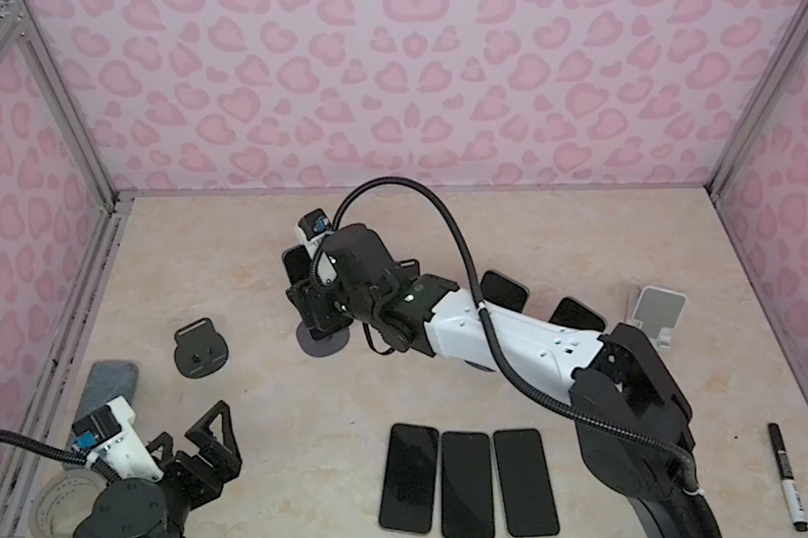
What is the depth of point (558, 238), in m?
1.162
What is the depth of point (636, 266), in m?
1.122
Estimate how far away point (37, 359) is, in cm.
103.7
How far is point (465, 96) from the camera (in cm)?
110.7
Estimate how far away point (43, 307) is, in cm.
105.5
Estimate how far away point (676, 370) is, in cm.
99.0
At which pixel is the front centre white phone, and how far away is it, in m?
(529, 505), 0.848 m
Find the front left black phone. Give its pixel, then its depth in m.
(469, 453), 0.895 m
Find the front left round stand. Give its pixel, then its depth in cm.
(199, 352), 96.1 cm
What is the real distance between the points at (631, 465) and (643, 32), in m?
0.746
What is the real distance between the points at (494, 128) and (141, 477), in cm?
84.9
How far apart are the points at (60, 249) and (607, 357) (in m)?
0.935
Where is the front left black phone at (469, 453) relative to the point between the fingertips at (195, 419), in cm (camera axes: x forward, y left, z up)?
17.0, -33.5, -9.3
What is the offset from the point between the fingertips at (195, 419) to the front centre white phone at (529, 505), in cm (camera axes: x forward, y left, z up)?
12.3, -40.8, -14.7
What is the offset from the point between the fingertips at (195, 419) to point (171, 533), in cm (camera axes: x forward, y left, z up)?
-13.3, -1.6, -6.9
